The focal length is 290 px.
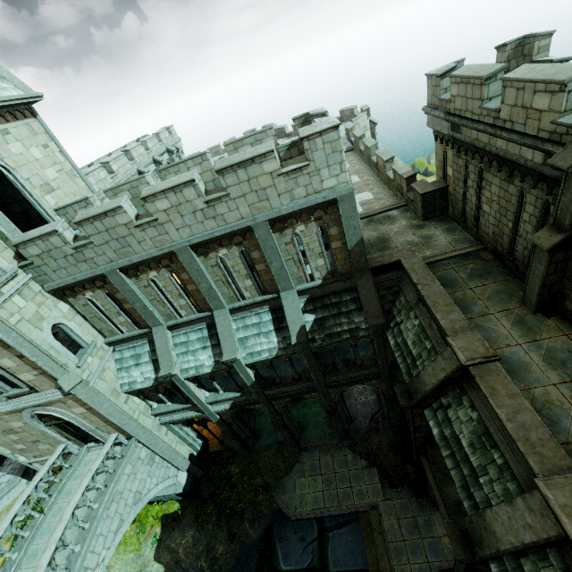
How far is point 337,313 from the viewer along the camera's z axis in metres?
12.5

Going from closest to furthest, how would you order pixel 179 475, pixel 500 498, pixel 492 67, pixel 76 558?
pixel 500 498
pixel 492 67
pixel 76 558
pixel 179 475

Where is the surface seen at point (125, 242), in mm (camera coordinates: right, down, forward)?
(-6034, -1630, 10758)

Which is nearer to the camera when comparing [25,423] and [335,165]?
[335,165]

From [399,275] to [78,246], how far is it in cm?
1272

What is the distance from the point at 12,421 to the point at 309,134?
1824 centimetres

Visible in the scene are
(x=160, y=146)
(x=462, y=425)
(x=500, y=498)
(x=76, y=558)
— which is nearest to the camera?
(x=500, y=498)

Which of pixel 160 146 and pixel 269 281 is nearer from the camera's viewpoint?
pixel 269 281

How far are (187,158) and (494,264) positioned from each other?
13.0m

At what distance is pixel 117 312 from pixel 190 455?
36.0ft

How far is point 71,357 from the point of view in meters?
12.3

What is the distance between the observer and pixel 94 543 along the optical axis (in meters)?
11.5

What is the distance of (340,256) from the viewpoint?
11609mm

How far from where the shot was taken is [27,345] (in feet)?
35.2

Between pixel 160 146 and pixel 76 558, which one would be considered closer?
pixel 76 558

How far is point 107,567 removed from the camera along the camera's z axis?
16.0m

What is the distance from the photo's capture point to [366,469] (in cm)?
1605

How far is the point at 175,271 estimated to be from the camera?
467 inches

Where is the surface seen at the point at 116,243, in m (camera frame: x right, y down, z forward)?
(-6.38, -1.60, 10.78)

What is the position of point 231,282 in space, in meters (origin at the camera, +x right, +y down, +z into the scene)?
(-2.32, -0.13, 12.27)

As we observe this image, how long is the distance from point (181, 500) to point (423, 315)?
58.9ft

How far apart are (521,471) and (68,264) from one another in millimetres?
15454

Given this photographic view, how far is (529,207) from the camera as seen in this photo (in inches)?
336
